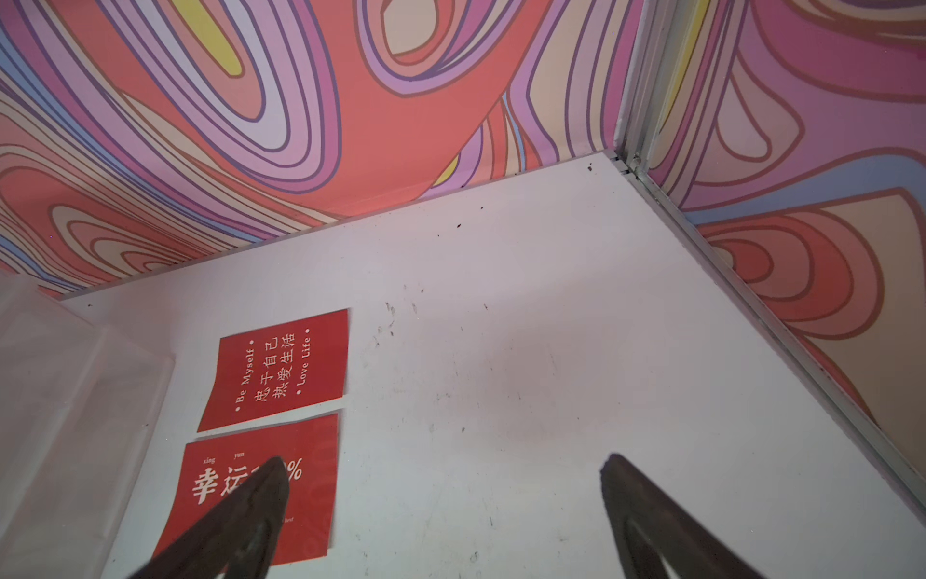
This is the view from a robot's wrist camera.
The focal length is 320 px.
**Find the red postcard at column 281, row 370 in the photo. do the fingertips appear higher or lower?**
Lower.

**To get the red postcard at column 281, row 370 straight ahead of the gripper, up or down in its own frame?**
Down.

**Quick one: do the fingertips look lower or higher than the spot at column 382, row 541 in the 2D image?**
Higher.

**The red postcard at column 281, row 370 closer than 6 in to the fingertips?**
No.

